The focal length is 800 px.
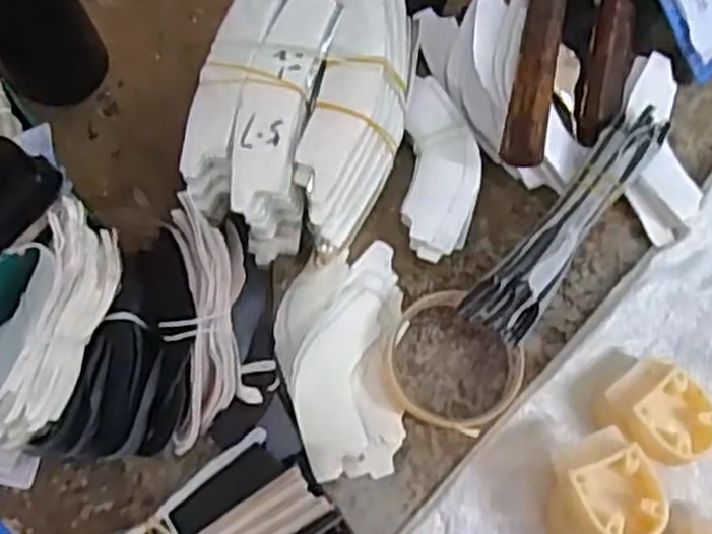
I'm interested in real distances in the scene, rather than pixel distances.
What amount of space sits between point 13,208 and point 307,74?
7.40 inches

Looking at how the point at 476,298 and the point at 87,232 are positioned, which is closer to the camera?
the point at 87,232

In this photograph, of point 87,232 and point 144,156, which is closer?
point 87,232

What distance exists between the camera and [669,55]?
0.559m

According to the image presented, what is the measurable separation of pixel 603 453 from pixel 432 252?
0.157 meters

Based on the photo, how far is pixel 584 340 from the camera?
1.707 ft

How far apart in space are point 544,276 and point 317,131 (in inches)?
6.38

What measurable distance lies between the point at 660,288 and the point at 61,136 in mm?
410

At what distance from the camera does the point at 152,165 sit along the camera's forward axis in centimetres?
54.4

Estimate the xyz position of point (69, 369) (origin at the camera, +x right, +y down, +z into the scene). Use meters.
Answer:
(-0.158, 0.056, 0.438)

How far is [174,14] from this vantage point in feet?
1.883

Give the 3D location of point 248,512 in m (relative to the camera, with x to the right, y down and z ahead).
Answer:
(-0.061, 0.137, 0.455)

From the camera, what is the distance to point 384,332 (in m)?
0.518

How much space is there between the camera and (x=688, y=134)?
0.567 m

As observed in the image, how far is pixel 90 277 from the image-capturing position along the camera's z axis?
1.434 ft

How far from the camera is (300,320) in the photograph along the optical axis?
0.517 m

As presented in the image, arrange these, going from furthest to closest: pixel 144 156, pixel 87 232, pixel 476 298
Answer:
pixel 144 156 > pixel 476 298 > pixel 87 232

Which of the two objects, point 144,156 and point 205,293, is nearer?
point 205,293

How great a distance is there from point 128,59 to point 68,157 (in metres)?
0.088

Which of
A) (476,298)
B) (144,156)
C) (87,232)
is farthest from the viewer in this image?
(144,156)

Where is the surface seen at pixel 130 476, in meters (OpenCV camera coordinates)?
(-0.139, 0.128, 0.494)

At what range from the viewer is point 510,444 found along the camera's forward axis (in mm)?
509

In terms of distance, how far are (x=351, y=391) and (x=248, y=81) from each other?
0.202m
